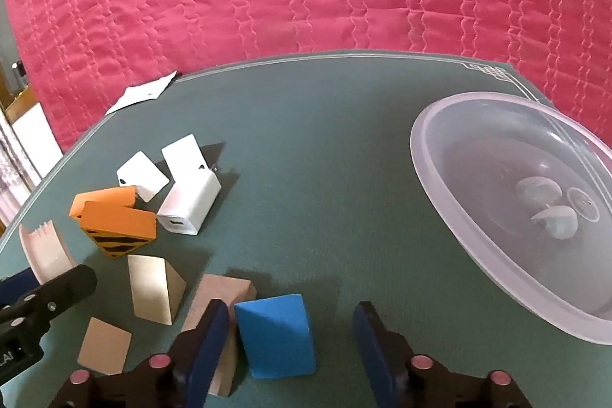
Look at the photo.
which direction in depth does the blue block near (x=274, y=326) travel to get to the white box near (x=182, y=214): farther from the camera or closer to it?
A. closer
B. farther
B.
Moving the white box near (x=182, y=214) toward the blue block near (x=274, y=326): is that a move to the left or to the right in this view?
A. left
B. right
B.
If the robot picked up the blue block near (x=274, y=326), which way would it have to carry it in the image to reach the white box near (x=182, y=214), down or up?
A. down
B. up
B.
